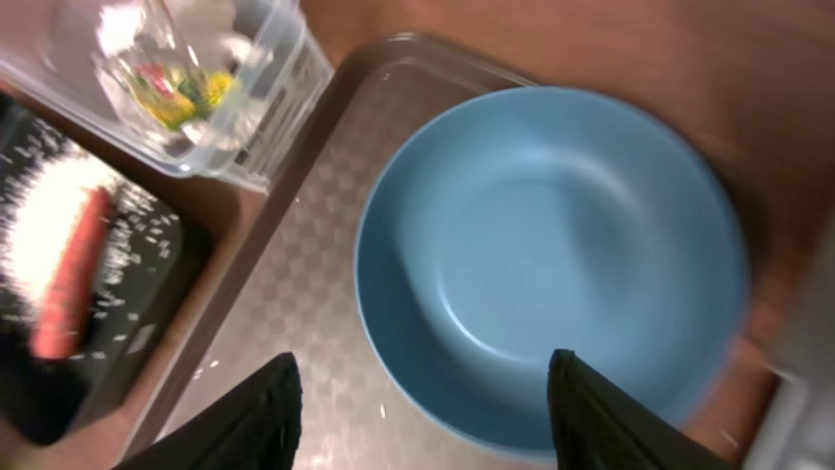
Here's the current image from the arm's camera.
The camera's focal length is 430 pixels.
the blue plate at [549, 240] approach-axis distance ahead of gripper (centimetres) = 17.6
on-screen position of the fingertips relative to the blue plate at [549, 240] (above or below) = below
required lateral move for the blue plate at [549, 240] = right
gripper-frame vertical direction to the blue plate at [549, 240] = down
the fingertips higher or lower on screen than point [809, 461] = higher
